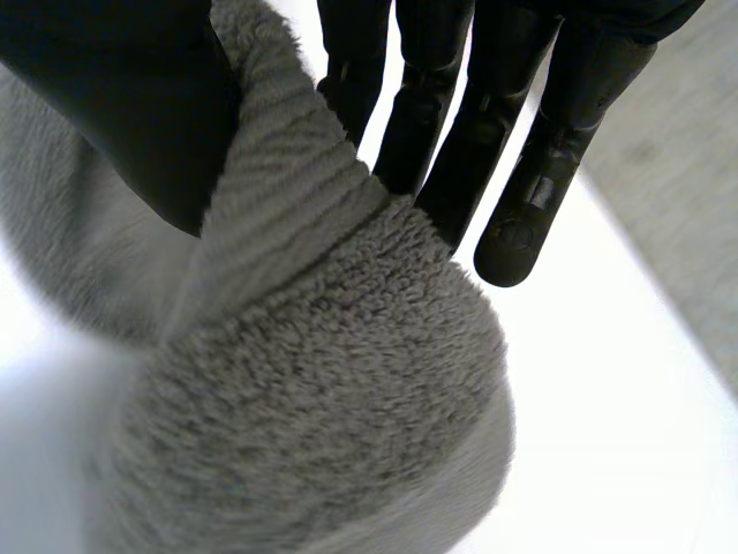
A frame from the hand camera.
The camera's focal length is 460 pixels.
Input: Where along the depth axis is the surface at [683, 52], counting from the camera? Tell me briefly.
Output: The depth of the surface at [683, 52] is 0.509 m.
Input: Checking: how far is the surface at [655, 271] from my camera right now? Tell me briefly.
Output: The surface at [655, 271] is at a depth of 0.580 m.
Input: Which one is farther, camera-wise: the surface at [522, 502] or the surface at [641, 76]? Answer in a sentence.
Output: Ranking the surface at [522, 502] and the surface at [641, 76] by depth, the farther comes out as the surface at [641, 76].
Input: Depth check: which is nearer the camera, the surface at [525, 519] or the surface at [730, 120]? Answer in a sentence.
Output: Checking the surface at [525, 519] against the surface at [730, 120], the one with less depth is the surface at [525, 519].
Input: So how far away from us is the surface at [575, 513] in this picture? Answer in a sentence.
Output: The distance between the lens and the surface at [575, 513] is 0.297 m.
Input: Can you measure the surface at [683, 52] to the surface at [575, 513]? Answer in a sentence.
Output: The surface at [575, 513] lies at a distance from the surface at [683, 52] of about 0.510 m.
